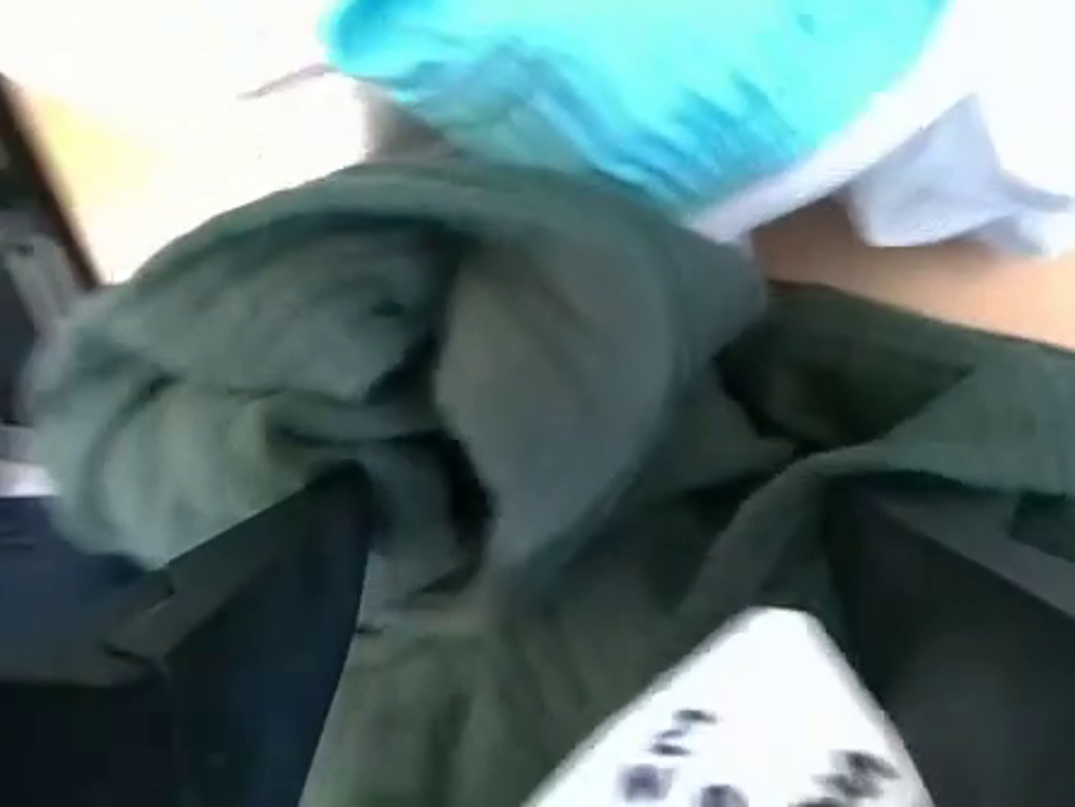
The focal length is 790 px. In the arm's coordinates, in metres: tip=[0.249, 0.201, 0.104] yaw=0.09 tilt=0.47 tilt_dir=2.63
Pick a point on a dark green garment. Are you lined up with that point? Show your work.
Dark green garment: pixel (561, 373)
Going straight down, the gripper lands at: (613, 508)
Offset right in the picture ≈ -0.005 m
Offset up in the picture ≈ 0.020 m
Picture right, in the arm's axes = (cos(yaw), sin(yaw)) = (cos(0.09), sin(0.09)) = (0.996, 0.090)
Picture up, in the arm's axes = (-sin(yaw), cos(yaw)) = (-0.090, 0.996)
Move = offset right × picture right + offset up × picture up = -0.005 × (0.996, 0.090) + 0.020 × (-0.090, 0.996) = (-0.007, 0.019) m
New position = tip + move = (0.249, 0.201) + (-0.007, 0.019) = (0.242, 0.220) m
Length of the move = √((-0.007)² + 0.019²) = 0.02025 m
Lined up (within 0.02 m)? 0.02025 ≥ 0.02, so no
